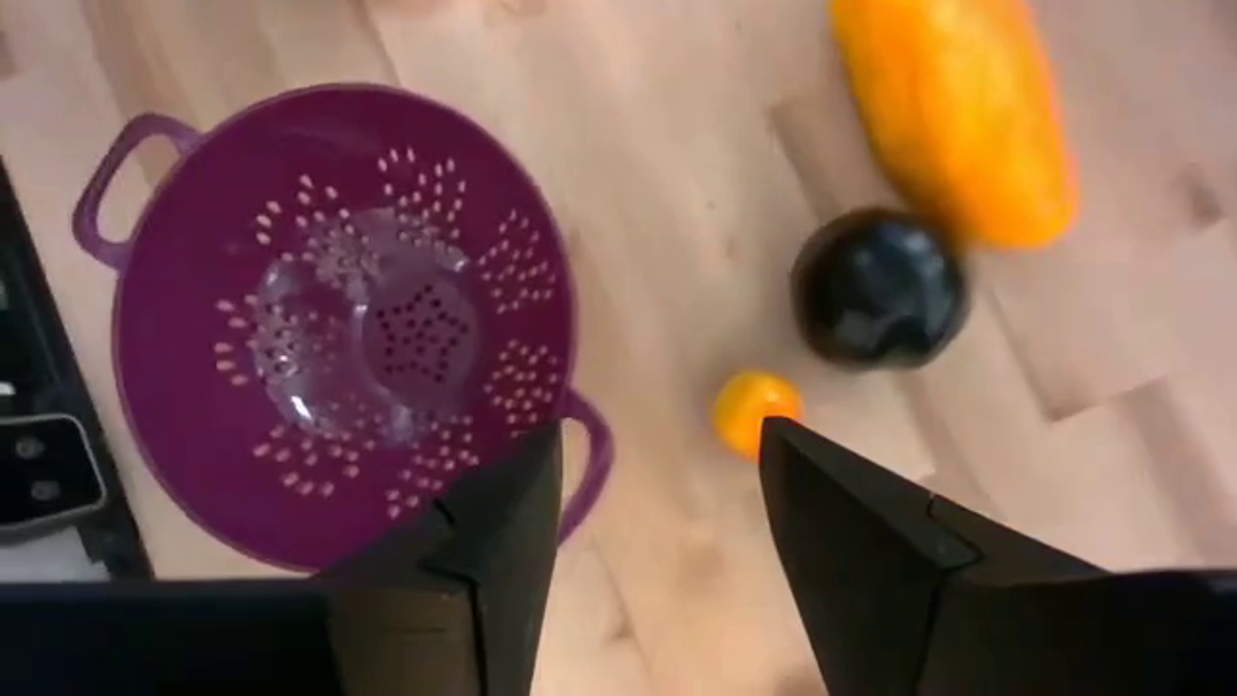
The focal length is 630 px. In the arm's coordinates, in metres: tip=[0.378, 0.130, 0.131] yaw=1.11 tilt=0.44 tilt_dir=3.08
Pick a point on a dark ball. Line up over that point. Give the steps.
Dark ball: pixel (884, 290)
Where the gripper would land: (709, 409)
Error right in the picture ≈ 0.057 m
Error up in the picture ≈ 0.040 m
Picture right, in the arm's axes = (cos(yaw), sin(yaw)) = (cos(1.11), sin(1.11)) = (0.445, 0.896)
Picture up, in the arm's axes = (-sin(yaw), cos(yaw)) = (-0.896, 0.445)
Move = error right · picture right + error up · picture up = 0.057 · (0.445, 0.896) + 0.040 · (-0.896, 0.445) = (-0.010, 0.069) m
Target = tip + move = (0.378, 0.130) + (-0.010, 0.069) = (0.368, 0.199) m
Length of the move = √((-0.010)² + 0.069²) = 0.070 m
Lined up already (within 0.02 m)? 0.070 ≥ 0.02, so no
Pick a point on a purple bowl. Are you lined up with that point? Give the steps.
Purple bowl: pixel (213, 368)
Where the gripper would land: (709, 409)
Error right in the picture ≈ -0.170 m
Error up in the picture ≈ 0.016 m
Picture right, in the arm's axes = (cos(yaw), sin(yaw)) = (cos(1.11), sin(1.11)) = (0.445, 0.896)
Picture up, in the arm's axes = (-sin(yaw), cos(yaw)) = (-0.896, 0.445)
Move = error right · picture right + error up · picture up = -0.170 · (0.445, 0.896) + 0.016 · (-0.896, 0.445) = (-0.090, -0.145) m
Target = tip + move = (0.378, 0.130) + (-0.090, -0.145) = (0.288, -0.015) m
Length of the move = √((-0.090)² + (-0.145)²) = 0.171 m
Lined up (within 0.02 m)? 0.171 ≥ 0.02, so no
